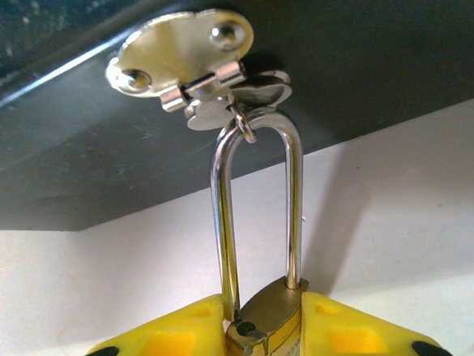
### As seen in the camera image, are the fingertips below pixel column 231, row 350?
no

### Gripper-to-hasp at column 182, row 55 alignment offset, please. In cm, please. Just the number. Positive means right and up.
[-1.4, 7.0]

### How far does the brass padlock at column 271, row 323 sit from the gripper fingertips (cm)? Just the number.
1.1

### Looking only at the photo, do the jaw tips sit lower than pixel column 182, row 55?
yes

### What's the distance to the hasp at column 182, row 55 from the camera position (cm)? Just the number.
5.1

